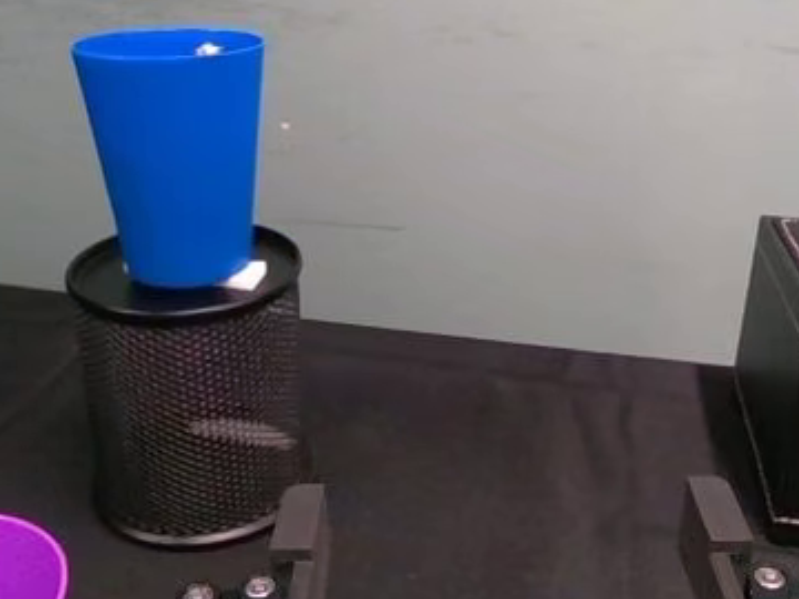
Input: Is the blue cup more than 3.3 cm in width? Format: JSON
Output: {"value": true}
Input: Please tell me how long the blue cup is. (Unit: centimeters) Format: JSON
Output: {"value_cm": 9.4}
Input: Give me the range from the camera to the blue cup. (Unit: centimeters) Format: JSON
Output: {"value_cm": 26.6}
